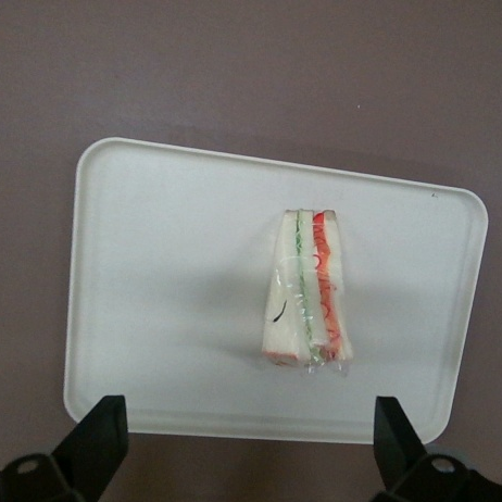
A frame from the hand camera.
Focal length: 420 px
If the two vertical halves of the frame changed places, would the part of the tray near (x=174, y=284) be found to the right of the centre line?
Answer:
yes
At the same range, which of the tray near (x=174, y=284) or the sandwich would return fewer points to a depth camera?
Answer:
the sandwich
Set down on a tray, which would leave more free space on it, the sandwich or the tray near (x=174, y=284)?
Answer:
the sandwich
